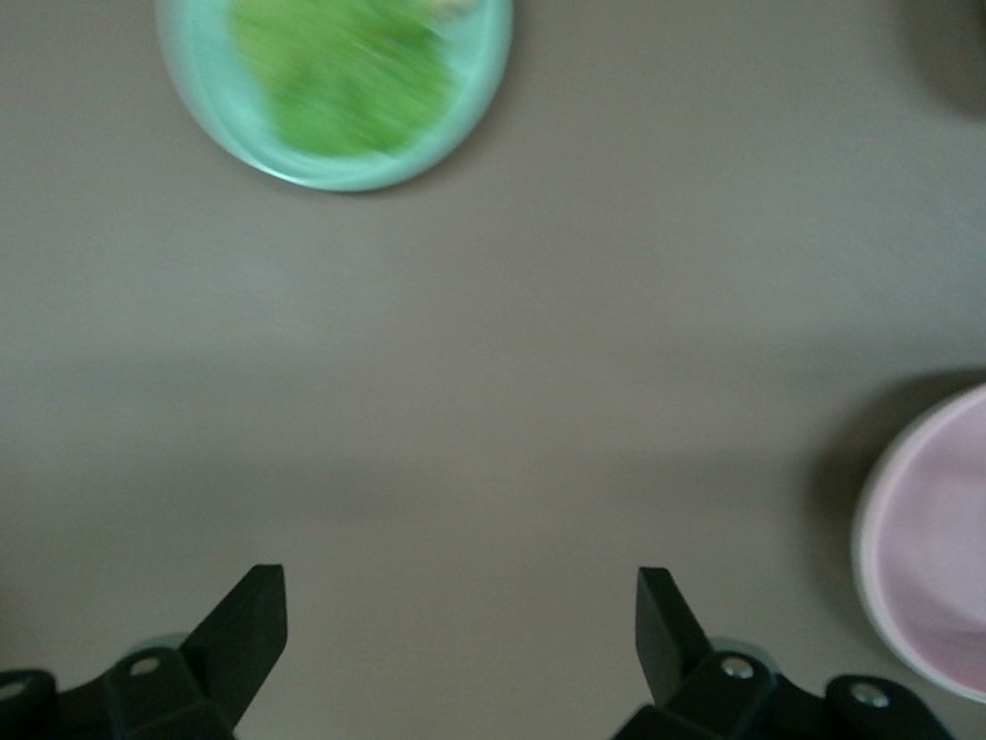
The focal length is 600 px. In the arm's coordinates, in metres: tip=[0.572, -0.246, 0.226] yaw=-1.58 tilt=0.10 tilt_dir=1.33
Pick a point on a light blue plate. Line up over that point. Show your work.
Light blue plate: at (221, 93)
Where the gripper would land: (513, 453)
Gap right in the image ≈ -0.168 m
Gap up in the image ≈ 0.219 m
Image right, in the arm's axes = (cos(yaw), sin(yaw)) = (cos(-1.58), sin(-1.58)) = (-0.009, -1.000)
Image up, in the arm's axes = (-sin(yaw), cos(yaw)) = (1.000, -0.009)
Move = gap right × image right + gap up × image up = -0.168 × (-0.009, -1.000) + 0.219 × (1.000, -0.009) = (0.221, 0.166) m
Goal = tip + move = (0.572, -0.246) + (0.221, 0.166) = (0.793, -0.080) m
Distance to move = √(0.221² + 0.166²) = 0.276 m
Already lined up (within 0.02 m)? 0.276 ≥ 0.02, so no
